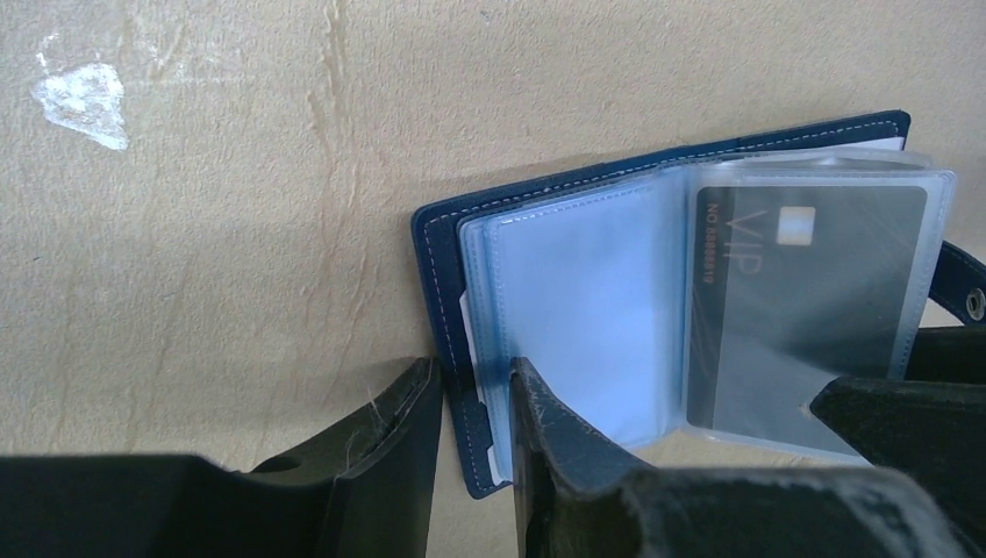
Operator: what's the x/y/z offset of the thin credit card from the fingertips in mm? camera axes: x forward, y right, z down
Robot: (-7, 94, -33)
